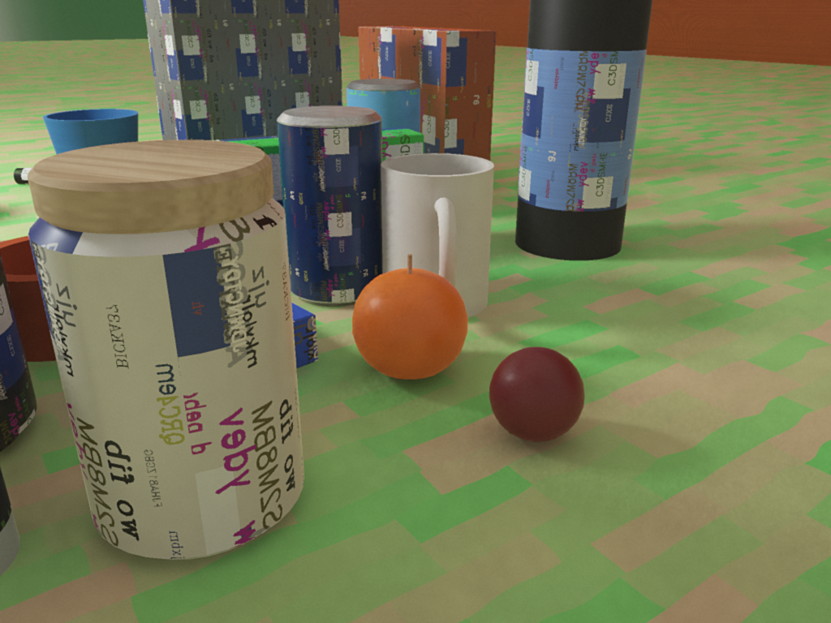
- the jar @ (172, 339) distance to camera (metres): 0.211
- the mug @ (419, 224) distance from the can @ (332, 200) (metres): 0.058
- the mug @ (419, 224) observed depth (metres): 0.419
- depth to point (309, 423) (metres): 0.333
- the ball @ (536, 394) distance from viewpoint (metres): 0.296
